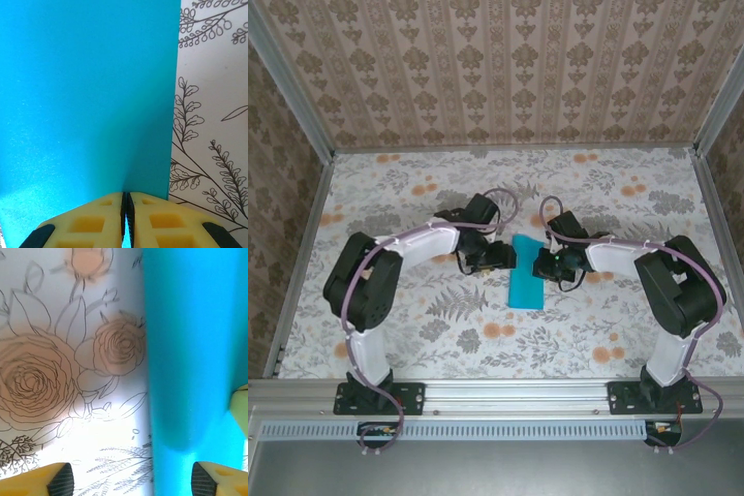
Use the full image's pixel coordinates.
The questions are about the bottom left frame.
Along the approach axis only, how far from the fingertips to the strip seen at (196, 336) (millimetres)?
40 mm

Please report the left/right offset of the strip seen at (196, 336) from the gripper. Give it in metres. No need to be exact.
0.03 m to the right

